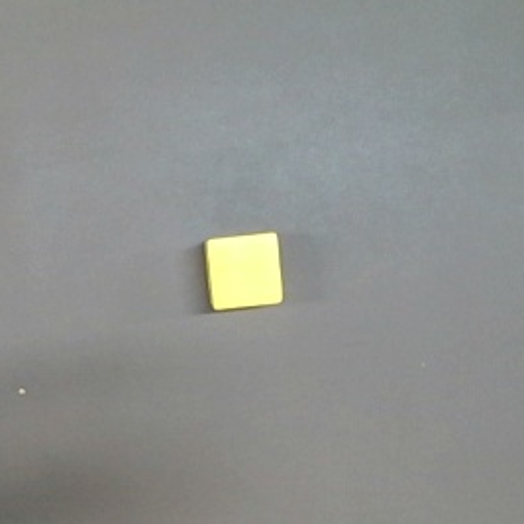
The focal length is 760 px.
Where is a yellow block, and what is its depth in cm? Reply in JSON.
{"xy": [244, 269], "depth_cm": 52.9}
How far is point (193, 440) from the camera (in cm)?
59.5
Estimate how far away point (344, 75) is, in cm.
54.7
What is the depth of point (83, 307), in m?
0.58
